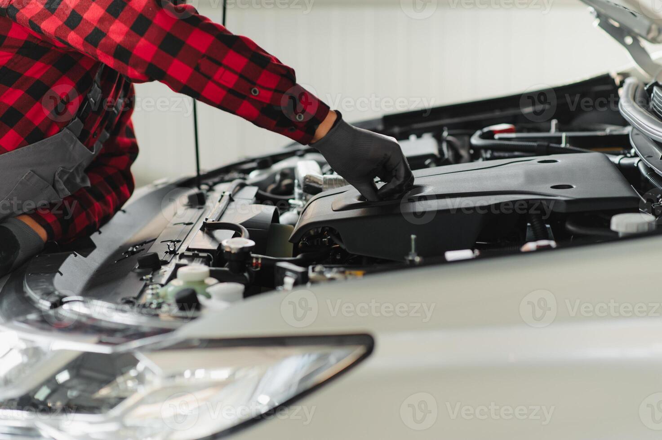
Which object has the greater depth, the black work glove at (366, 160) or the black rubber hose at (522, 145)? the black rubber hose
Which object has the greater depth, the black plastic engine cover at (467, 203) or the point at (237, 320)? the black plastic engine cover at (467, 203)
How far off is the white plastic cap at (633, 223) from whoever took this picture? 101.9 centimetres
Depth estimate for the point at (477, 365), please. 94.4 centimetres
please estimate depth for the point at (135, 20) 108.0 centimetres
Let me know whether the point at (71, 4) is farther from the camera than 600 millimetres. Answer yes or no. yes
